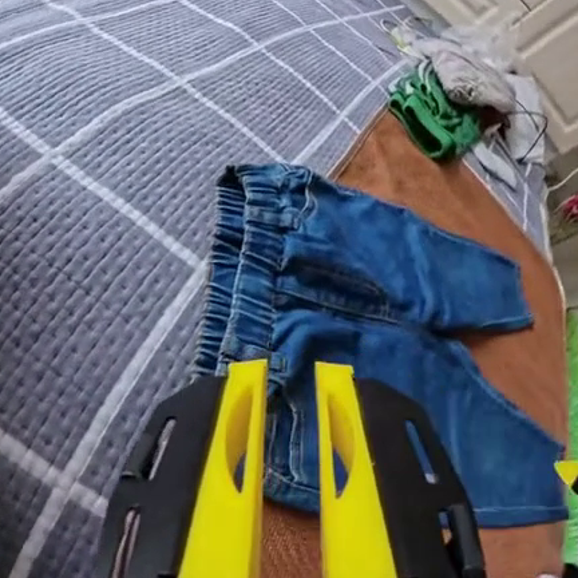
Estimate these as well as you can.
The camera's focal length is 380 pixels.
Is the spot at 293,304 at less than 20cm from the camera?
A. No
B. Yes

A

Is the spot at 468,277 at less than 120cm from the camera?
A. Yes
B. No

A

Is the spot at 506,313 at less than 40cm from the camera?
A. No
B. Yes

A

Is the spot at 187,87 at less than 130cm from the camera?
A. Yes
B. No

A

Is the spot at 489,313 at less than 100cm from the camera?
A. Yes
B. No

A

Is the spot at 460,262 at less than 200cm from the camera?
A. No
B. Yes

B

